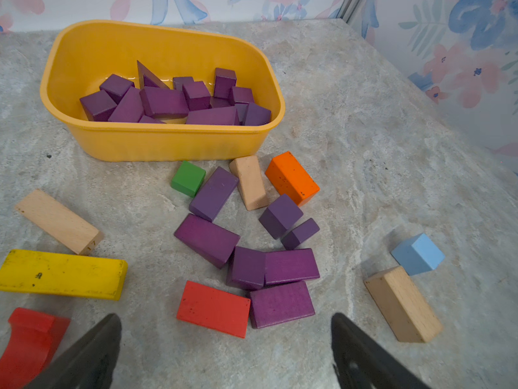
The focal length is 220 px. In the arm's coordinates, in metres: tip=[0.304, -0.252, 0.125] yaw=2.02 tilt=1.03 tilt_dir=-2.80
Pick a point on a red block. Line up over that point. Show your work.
Red block: pixel (212, 308)
Spot straight below the gripper: (205, 329)
Offset right in the picture ≈ 0.006 m
Offset up in the picture ≈ 0.015 m
Picture right, in the arm's axes = (cos(yaw), sin(yaw)) = (cos(2.02), sin(2.02)) = (-0.434, 0.901)
Picture up, in the arm's axes = (-sin(yaw), cos(yaw)) = (-0.901, -0.434)
Move = offset right × picture right + offset up × picture up = 0.006 × (-0.434, 0.901) + 0.015 × (-0.901, -0.434) = (-0.016, -0.001) m
Goal = tip + move = (0.304, -0.252) + (-0.016, -0.001) = (0.288, -0.253) m
Length of the move = √((-0.016)² + (-0.001)²) = 0.016 m
Lined up before the move (within 0.02 m)? 0.016 < 0.02, so yes
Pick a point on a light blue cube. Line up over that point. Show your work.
Light blue cube: pixel (417, 253)
Spot straight below the gripper: (205, 329)
Offset right in the picture ≈ 0.228 m
Offset up in the picture ≈ 0.069 m
Picture right, in the arm's axes = (cos(yaw), sin(yaw)) = (cos(2.02), sin(2.02)) = (-0.434, 0.901)
Picture up, in the arm's axes = (-sin(yaw), cos(yaw)) = (-0.901, -0.434)
Move = offset right × picture right + offset up × picture up = 0.228 × (-0.434, 0.901) + 0.069 × (-0.901, -0.434) = (-0.161, 0.175) m
Goal = tip + move = (0.304, -0.252) + (-0.161, 0.175) = (0.143, -0.077) m
Length of the move = √((-0.161)² + 0.175²) = 0.238 m
Lined up before the move (within 0.02 m)? 0.238 ≥ 0.02, so no
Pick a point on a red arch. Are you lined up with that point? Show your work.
Red arch: pixel (28, 339)
Spot straight below the gripper: (205, 329)
Offset right in the picture ≈ -0.123 m
Offset up in the picture ≈ -0.007 m
Picture right, in the arm's axes = (cos(yaw), sin(yaw)) = (cos(2.02), sin(2.02)) = (-0.434, 0.901)
Picture up, in the arm's axes = (-sin(yaw), cos(yaw)) = (-0.901, -0.434)
Move = offset right × picture right + offset up × picture up = -0.123 × (-0.434, 0.901) + (-0.007) × (-0.901, -0.434) = (0.060, -0.108) m
Goal = tip + move = (0.304, -0.252) + (0.060, -0.108) = (0.364, -0.360) m
Length of the move = √(0.060² + (-0.108)²) = 0.124 m
Lined up (within 0.02 m)? 0.124 ≥ 0.02, so no
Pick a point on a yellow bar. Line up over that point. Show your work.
Yellow bar: pixel (60, 274)
Spot straight below the gripper: (205, 329)
Offset right in the picture ≈ -0.119 m
Offset up in the picture ≈ 0.035 m
Picture right, in the arm's axes = (cos(yaw), sin(yaw)) = (cos(2.02), sin(2.02)) = (-0.434, 0.901)
Picture up, in the arm's axes = (-sin(yaw), cos(yaw)) = (-0.901, -0.434)
Move = offset right × picture right + offset up × picture up = -0.119 × (-0.434, 0.901) + 0.035 × (-0.901, -0.434) = (0.020, -0.122) m
Goal = tip + move = (0.304, -0.252) + (0.020, -0.122) = (0.324, -0.374) m
Length of the move = √(0.020² + (-0.122)²) = 0.124 m
Lined up before the move (within 0.02 m)? 0.124 ≥ 0.02, so no
